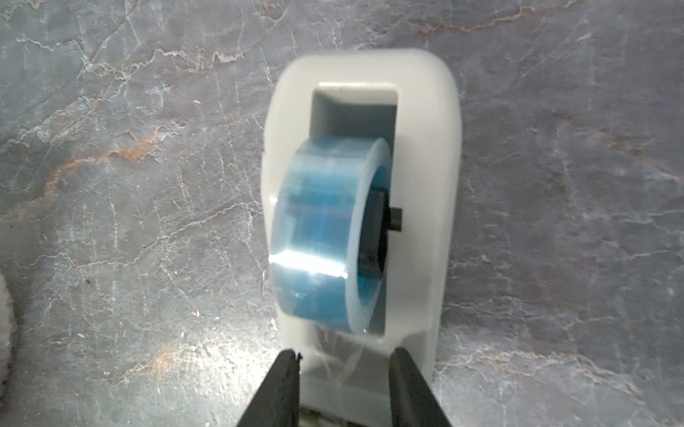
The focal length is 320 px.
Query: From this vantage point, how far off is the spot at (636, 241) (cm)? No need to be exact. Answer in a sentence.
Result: Measured from the camera, the spot at (636, 241) is 11 centimeters away.
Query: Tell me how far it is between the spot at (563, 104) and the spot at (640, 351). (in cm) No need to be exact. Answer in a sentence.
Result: The spot at (563, 104) and the spot at (640, 351) sit about 8 centimeters from each other.
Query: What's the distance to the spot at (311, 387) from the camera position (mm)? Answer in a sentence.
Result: The spot at (311, 387) sits 109 millimeters from the camera.
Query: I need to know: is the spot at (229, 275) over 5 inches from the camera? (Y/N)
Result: Y
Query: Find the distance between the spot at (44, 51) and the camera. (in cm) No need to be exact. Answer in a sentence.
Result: The camera is separated from the spot at (44, 51) by 18 centimeters.
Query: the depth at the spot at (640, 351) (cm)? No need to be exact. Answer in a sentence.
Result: The spot at (640, 351) has a depth from the camera of 11 centimeters.
